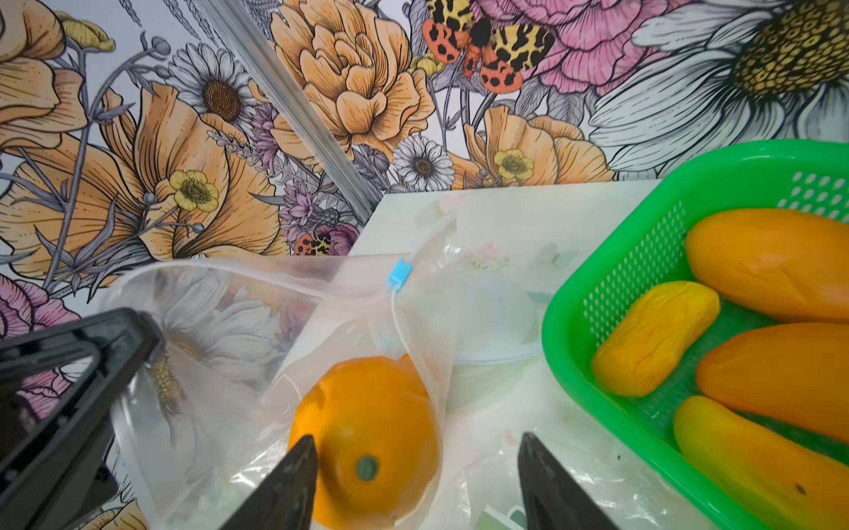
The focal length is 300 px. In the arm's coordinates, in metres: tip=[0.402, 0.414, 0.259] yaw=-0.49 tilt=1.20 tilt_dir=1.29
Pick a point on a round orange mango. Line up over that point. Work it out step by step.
Round orange mango: pixel (368, 440)
Going straight down, the gripper lands at: (426, 450)
Gap right in the image ≈ -0.013 m
Gap up in the image ≈ 0.001 m
Image right, in the arm's axes = (cos(yaw), sin(yaw)) = (cos(-0.49), sin(-0.49)) = (0.882, -0.471)
Image up, in the arm's axes = (-sin(yaw), cos(yaw)) = (0.471, 0.882)
Move = gap right × image right + gap up × image up = -0.013 × (0.882, -0.471) + 0.001 × (0.471, 0.882) = (-0.011, 0.007) m
Goal = tip + move = (0.402, 0.414) + (-0.011, 0.007) = (0.391, 0.421) m
Distance to move = √((-0.011)² + 0.007²) = 0.013 m
Lined up before the move (within 0.02 m)? 0.013 < 0.02, so yes
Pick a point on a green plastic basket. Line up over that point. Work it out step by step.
Green plastic basket: pixel (643, 257)
Going straight down, the gripper lands at: (426, 450)
Gap right in the image ≈ 0.143 m
Gap up in the image ≈ 0.174 m
Image right, in the arm's axes = (cos(yaw), sin(yaw)) = (cos(-0.49), sin(-0.49)) = (0.882, -0.471)
Image up, in the arm's axes = (-sin(yaw), cos(yaw)) = (0.471, 0.882)
Move = gap right × image right + gap up × image up = 0.143 × (0.882, -0.471) + 0.174 × (0.471, 0.882) = (0.208, 0.086) m
Goal = tip + move = (0.402, 0.414) + (0.208, 0.086) = (0.610, 0.500) m
Distance to move = √(0.208² + 0.086²) = 0.225 m
Lined up before the move (within 0.02 m)? 0.225 ≥ 0.02, so no
